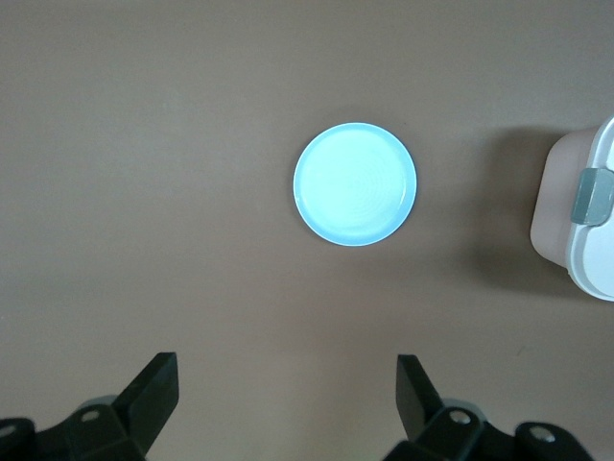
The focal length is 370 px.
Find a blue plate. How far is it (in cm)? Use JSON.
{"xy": [355, 175], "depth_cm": 57.8}
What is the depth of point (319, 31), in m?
0.549
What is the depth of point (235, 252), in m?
0.606
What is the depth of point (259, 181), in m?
0.587
